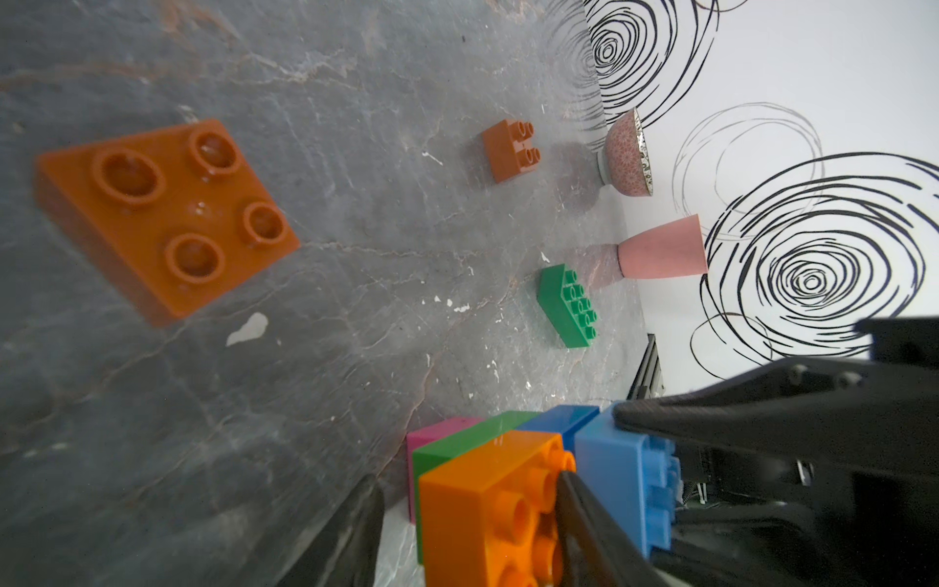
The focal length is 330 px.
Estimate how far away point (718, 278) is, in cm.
57.9
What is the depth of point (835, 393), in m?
0.082
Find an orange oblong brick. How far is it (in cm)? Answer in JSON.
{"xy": [161, 202], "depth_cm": 6.5}
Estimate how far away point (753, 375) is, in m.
0.119
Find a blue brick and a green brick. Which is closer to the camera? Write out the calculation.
Blue brick: pixel (627, 465), depth ≈ 9.6 cm
Green brick: pixel (569, 308), depth ≈ 24.4 cm
Depths: 9.6 < 24.4
Closer: blue brick
